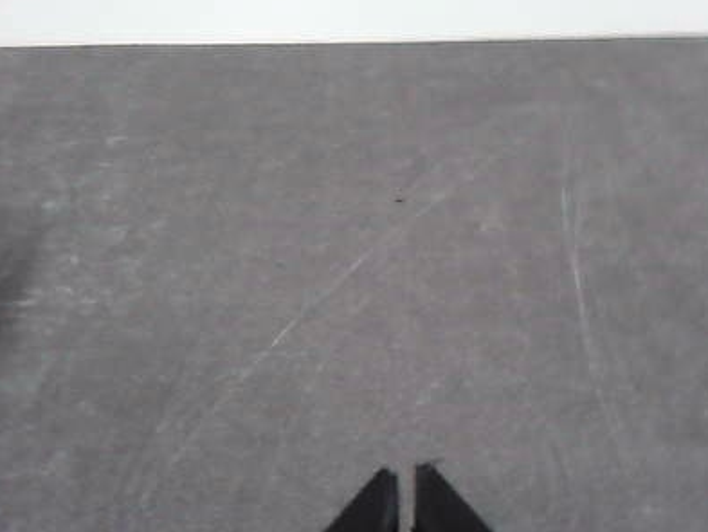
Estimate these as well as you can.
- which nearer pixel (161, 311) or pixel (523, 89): pixel (161, 311)
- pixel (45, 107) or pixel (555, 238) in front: pixel (555, 238)
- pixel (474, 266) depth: 393 mm
